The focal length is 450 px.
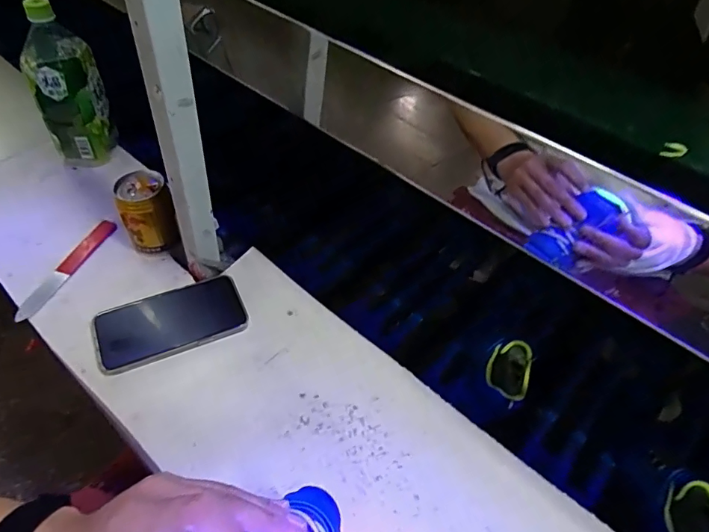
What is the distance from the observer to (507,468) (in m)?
0.46

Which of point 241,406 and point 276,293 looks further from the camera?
point 276,293

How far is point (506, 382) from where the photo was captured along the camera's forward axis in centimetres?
53.6

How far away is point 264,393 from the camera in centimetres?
48.0

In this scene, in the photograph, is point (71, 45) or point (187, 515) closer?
point (187, 515)

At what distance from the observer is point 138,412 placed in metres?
0.44

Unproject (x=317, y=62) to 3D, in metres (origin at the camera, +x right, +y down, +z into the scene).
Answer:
(-0.042, -0.226, 0.505)

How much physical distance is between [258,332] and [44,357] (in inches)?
39.15

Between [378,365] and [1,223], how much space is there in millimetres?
545

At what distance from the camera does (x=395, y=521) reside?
418 mm

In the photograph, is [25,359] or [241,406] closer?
[241,406]

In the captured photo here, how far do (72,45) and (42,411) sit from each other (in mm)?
938

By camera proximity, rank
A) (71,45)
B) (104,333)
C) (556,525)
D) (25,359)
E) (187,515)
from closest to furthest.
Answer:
(187,515) < (556,525) < (104,333) < (71,45) < (25,359)

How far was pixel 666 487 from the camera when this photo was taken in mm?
492

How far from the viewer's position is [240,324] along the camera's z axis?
0.52m

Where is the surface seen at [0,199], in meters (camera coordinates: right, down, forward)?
(-0.517, -0.097, 0.635)

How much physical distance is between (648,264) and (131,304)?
61.4 centimetres

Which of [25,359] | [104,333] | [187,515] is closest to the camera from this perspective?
[187,515]

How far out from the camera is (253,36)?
42.5 cm

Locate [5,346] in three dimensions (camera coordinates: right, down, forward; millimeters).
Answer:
(-944, 218, 1178)

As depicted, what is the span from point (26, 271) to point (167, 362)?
0.23 metres

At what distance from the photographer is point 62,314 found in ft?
1.67

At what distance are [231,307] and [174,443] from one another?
162 mm
